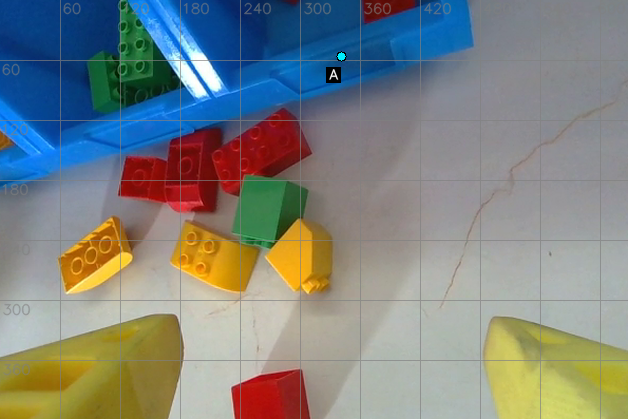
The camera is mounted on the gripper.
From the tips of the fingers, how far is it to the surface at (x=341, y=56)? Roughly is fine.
173 mm
